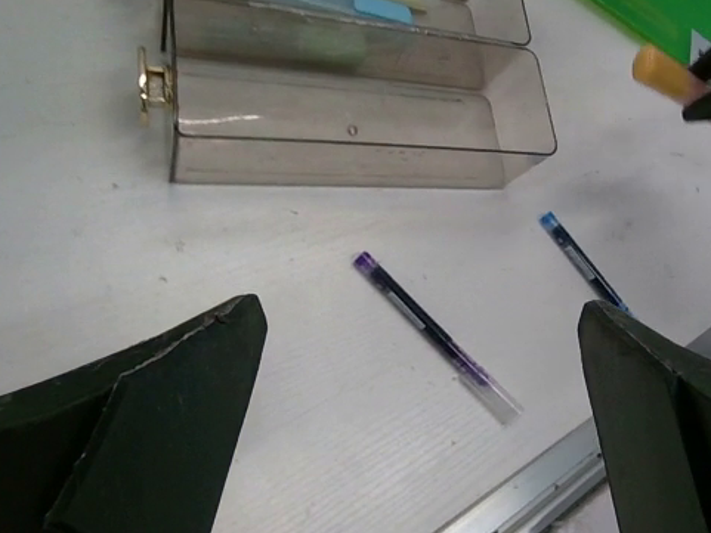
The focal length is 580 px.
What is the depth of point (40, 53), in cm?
30.4
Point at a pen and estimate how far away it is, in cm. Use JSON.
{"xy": [488, 391], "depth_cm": 36.5}
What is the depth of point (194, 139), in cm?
27.0
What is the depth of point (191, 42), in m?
0.327
